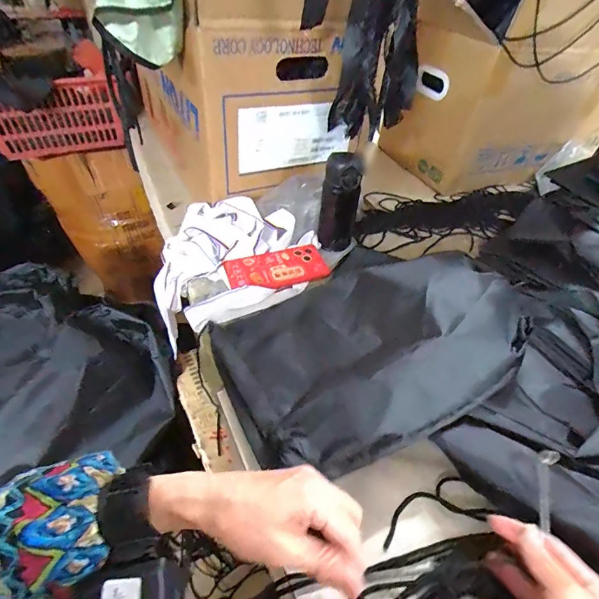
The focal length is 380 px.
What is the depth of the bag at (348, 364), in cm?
47.5
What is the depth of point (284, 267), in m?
0.619
